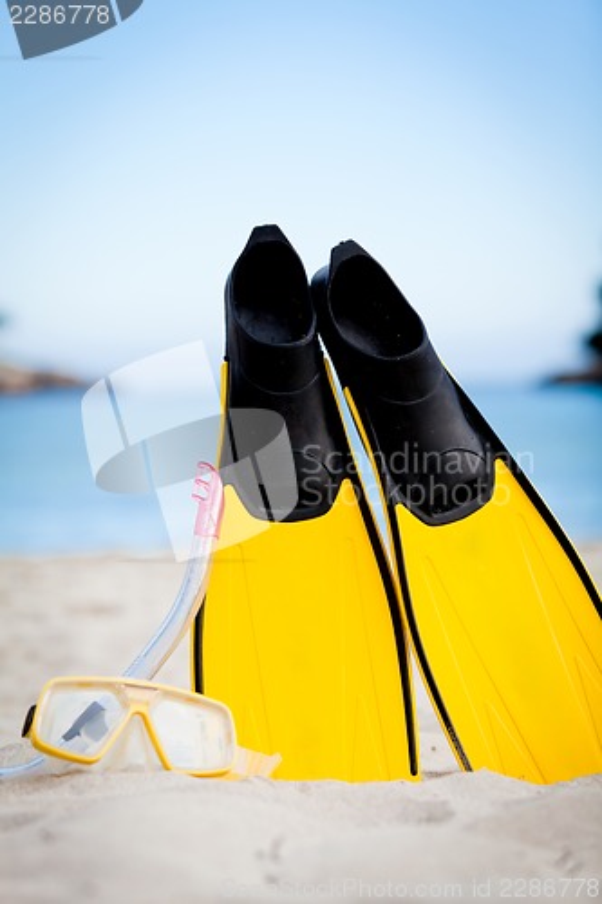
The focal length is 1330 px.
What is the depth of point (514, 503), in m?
1.26
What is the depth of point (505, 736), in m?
1.17
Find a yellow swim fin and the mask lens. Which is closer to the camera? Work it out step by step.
Yellow swim fin: pixel (297, 552), depth: about 124.0 cm
Mask lens: pixel (78, 718), depth: about 100.6 cm
Comparison: 100.6 < 124.0
Closer to the camera: mask lens
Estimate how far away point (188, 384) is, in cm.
134.2
